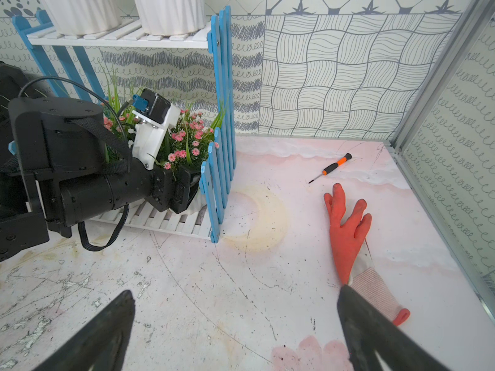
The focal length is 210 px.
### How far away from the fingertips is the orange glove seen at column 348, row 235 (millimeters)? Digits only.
326

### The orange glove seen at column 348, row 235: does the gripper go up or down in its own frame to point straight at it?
down

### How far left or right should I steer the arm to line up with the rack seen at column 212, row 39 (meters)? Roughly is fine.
left 0.03

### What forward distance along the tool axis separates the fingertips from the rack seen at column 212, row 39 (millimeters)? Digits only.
245

